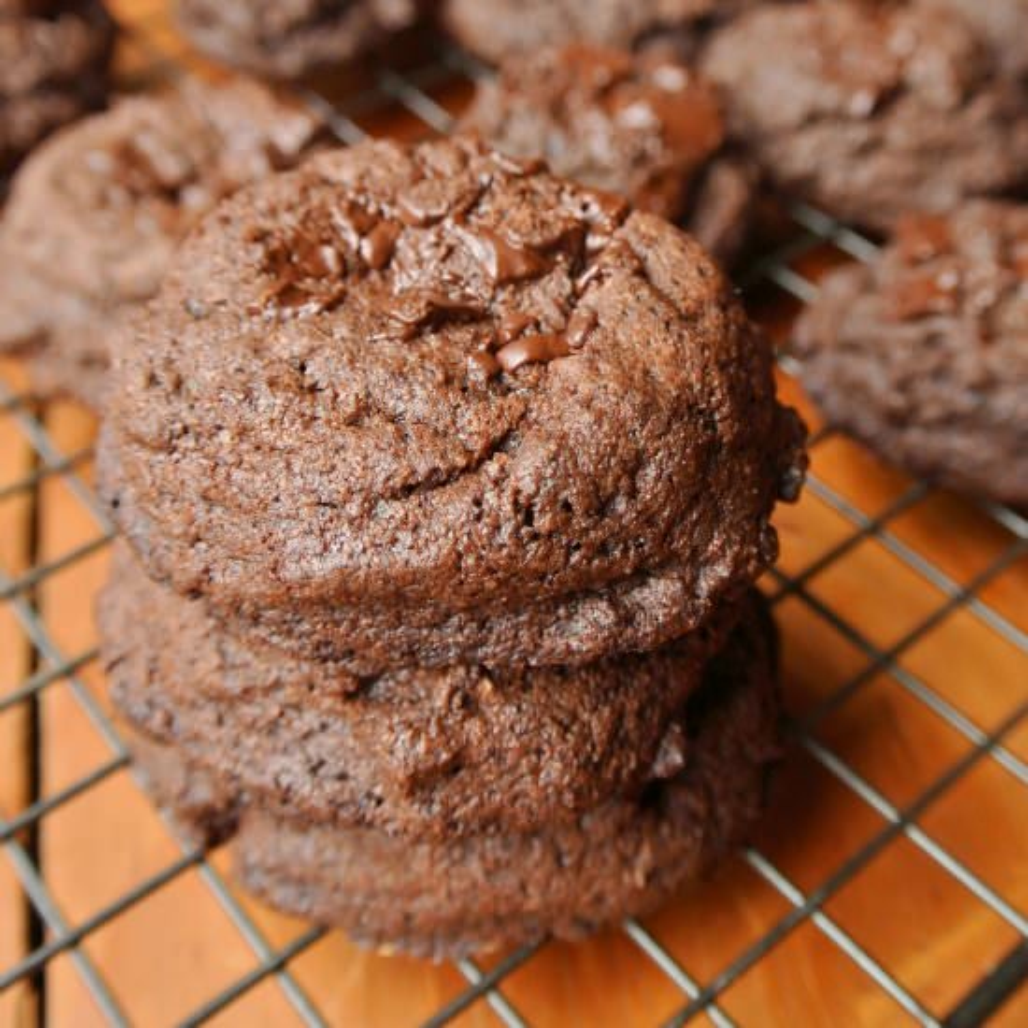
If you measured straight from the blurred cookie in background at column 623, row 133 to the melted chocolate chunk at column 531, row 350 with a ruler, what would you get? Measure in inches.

4.5 inches

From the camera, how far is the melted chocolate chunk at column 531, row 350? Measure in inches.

7.5 inches

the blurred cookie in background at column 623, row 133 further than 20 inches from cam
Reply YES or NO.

NO

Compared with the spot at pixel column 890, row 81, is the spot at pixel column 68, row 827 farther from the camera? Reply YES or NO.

NO

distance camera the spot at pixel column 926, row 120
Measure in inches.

12.2 inches

